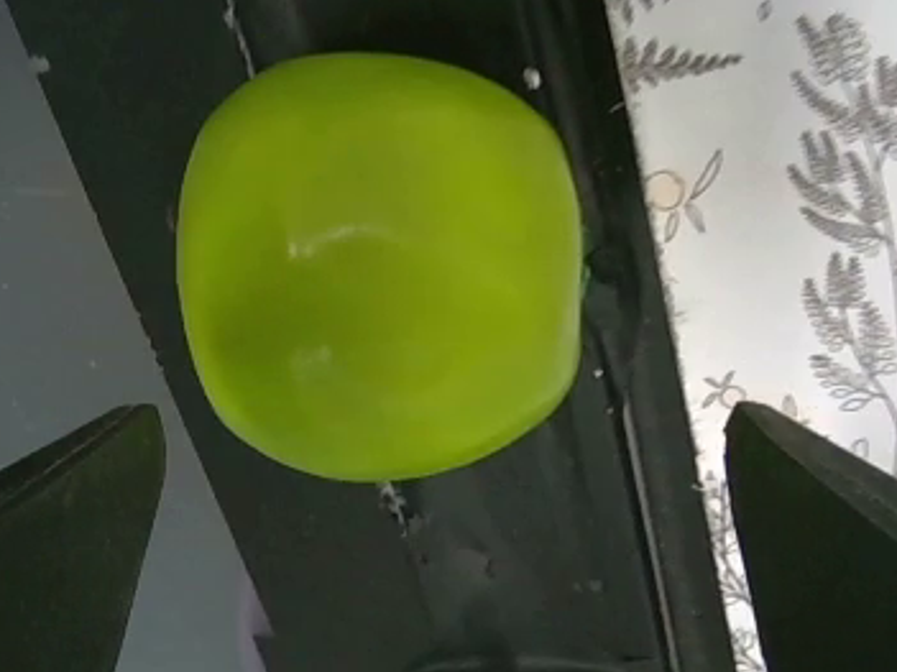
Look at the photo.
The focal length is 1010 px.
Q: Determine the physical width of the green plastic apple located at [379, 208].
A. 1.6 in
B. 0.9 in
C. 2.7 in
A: C
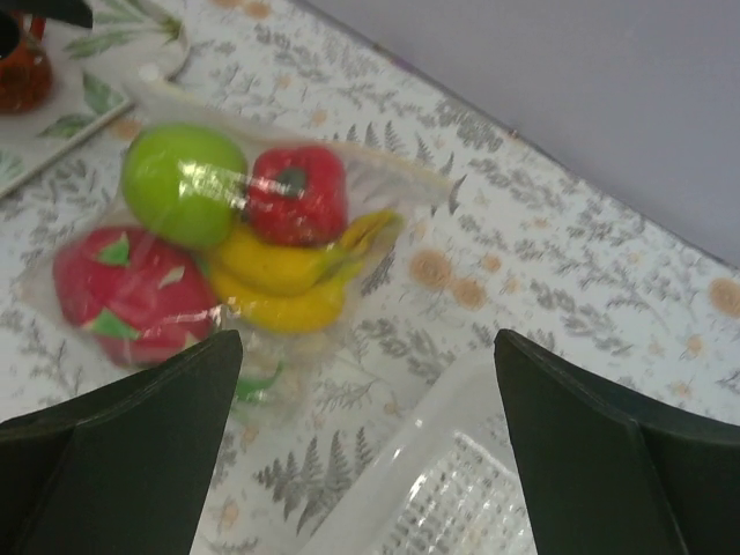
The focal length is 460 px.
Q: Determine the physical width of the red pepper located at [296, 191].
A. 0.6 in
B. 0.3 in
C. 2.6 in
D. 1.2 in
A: C
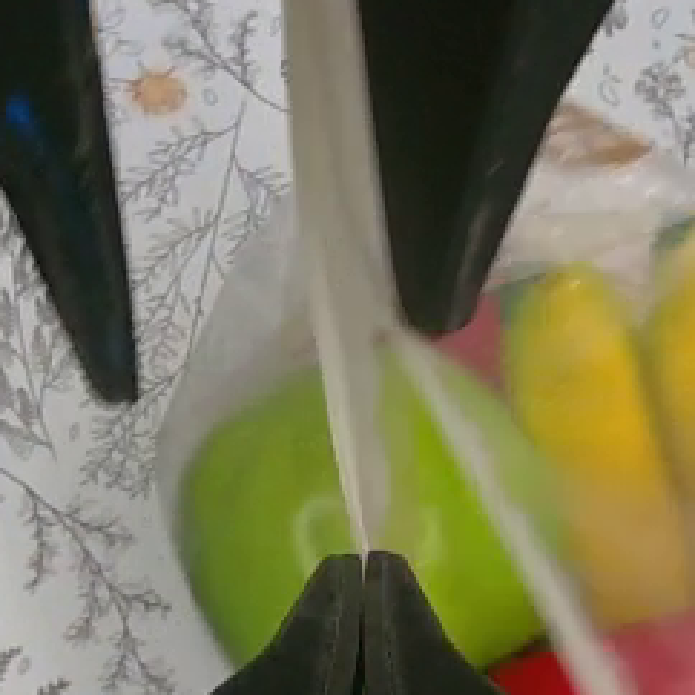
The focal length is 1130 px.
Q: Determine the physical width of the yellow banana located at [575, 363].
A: 0.9 in
